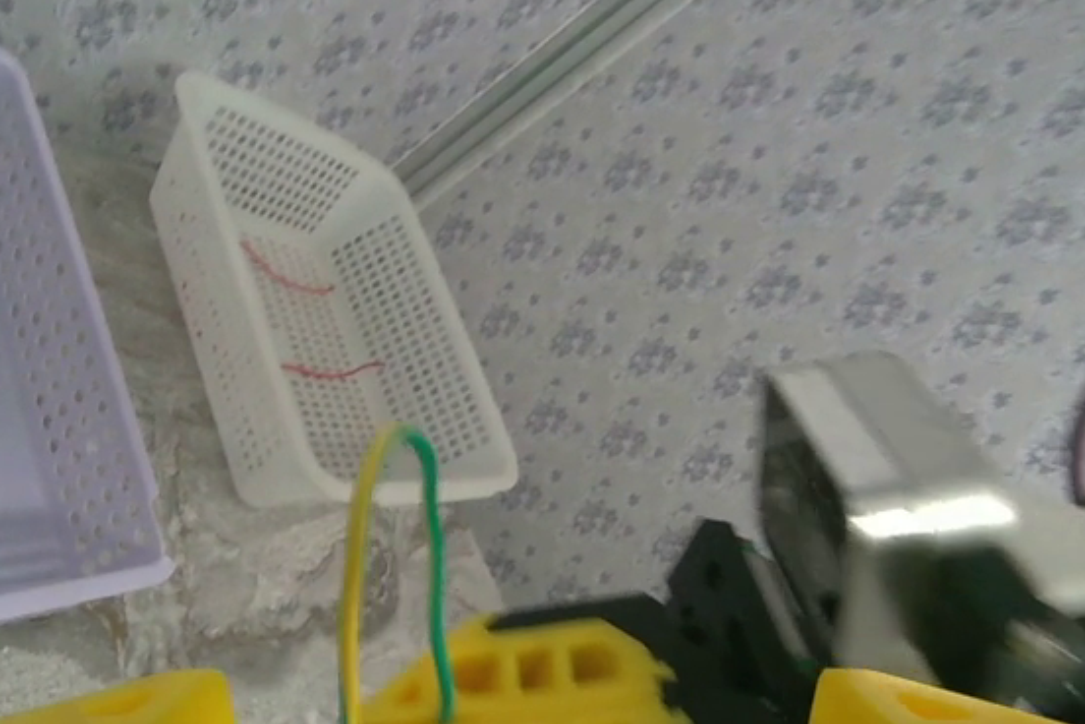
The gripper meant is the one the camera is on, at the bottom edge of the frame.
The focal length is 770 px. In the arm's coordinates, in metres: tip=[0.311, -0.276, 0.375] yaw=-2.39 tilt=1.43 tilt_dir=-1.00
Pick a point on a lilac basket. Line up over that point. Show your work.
Lilac basket: at (14, 488)
Going straight down, the gripper lands: below the picture
Error right in the picture ≈ -0.016 m
Error up in the picture ≈ 0.250 m
Picture right, in the arm's axes = (cos(yaw), sin(yaw)) = (cos(-2.39), sin(-2.39)) = (-0.731, -0.683)
Picture up, in the arm's axes = (-sin(yaw), cos(yaw)) = (0.683, -0.731)
Move = error right × picture right + error up × picture up = -0.016 × (-0.731, -0.683) + 0.250 × (0.683, -0.731) = (0.182, -0.172) m
New position = tip + move = (0.311, -0.276) + (0.182, -0.172) = (0.493, -0.448) m
Length of the move = √(0.182² + (-0.172)²) = 0.250 m
Lined up before moving (within 0.02 m)? 0.250 ≥ 0.02, so no
